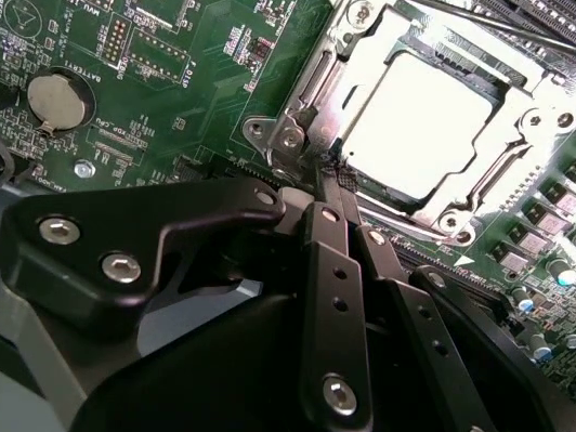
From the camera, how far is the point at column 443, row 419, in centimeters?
6.7 cm
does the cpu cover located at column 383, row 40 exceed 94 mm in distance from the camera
yes
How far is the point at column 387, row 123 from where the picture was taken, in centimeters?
14.4 cm
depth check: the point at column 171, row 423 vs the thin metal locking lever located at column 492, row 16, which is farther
the thin metal locking lever located at column 492, row 16
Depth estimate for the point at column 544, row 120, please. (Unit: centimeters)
14.3 cm
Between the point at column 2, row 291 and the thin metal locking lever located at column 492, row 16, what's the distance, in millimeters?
148 mm
